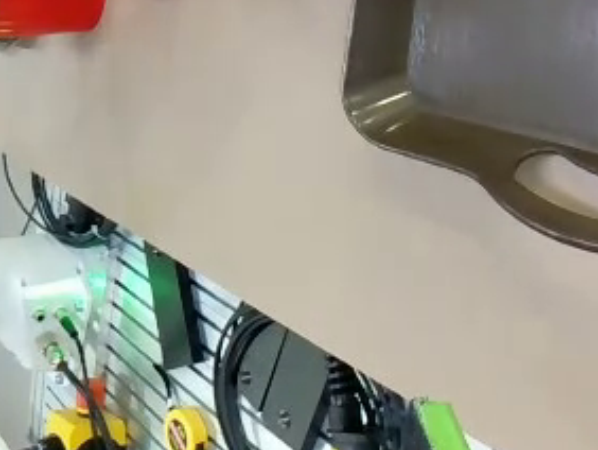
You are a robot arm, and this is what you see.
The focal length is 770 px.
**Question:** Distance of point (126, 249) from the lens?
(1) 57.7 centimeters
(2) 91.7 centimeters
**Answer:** (2) 91.7 centimeters

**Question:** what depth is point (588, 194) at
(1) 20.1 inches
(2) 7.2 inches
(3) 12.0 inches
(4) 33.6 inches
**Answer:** (3) 12.0 inches

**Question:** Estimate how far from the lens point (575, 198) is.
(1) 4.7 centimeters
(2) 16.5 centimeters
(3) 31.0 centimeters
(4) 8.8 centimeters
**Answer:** (3) 31.0 centimeters

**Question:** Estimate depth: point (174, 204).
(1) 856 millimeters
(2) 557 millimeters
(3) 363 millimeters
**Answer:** (2) 557 millimeters

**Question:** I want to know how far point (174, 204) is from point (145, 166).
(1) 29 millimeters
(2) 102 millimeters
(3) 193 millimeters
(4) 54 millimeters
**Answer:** (4) 54 millimeters

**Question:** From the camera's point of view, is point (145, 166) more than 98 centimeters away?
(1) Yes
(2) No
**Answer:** (2) No

